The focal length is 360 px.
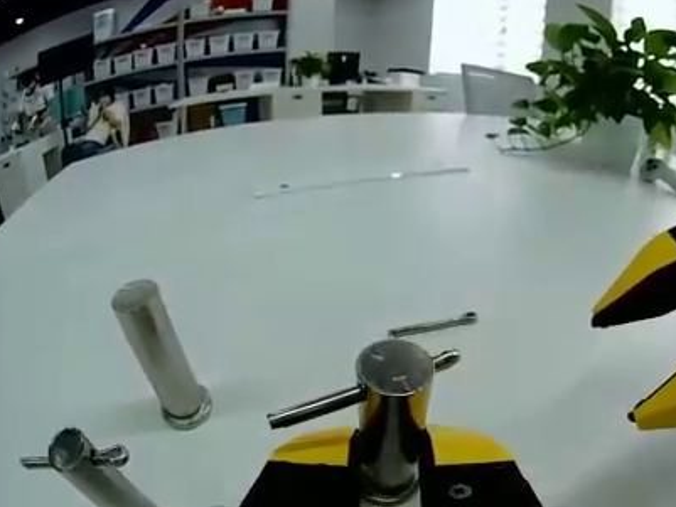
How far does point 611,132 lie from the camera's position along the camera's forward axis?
52.0 cm

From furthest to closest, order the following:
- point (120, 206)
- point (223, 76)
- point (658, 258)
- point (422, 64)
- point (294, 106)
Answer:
point (223, 76) → point (422, 64) → point (294, 106) → point (120, 206) → point (658, 258)

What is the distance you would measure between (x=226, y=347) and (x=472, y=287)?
0.512 feet

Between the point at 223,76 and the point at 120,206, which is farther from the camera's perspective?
the point at 223,76

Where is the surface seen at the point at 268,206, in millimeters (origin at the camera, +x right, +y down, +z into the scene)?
(-70, -48, 354)

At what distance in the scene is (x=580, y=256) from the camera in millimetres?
254

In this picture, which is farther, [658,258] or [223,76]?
[223,76]

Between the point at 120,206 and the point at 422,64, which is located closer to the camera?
the point at 120,206

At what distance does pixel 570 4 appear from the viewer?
1.764 m

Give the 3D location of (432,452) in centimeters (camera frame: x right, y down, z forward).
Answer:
(2.4, 5.3, 8.2)

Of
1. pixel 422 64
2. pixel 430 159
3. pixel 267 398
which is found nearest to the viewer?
pixel 267 398

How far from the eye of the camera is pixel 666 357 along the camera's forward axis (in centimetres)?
14.3

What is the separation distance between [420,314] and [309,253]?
10.2cm

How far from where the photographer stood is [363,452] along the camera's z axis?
96 mm

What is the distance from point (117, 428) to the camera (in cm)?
13.0

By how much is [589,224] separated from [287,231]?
1.018 ft

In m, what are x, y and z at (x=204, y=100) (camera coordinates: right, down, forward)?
(-1.205, -1.353, 2.811)

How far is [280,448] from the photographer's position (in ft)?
0.275

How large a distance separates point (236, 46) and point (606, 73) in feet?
15.866

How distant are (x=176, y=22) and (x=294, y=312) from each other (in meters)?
5.336

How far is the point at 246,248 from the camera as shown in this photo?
0.908 feet

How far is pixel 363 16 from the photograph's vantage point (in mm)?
4583

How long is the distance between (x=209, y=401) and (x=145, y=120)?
17.164 feet
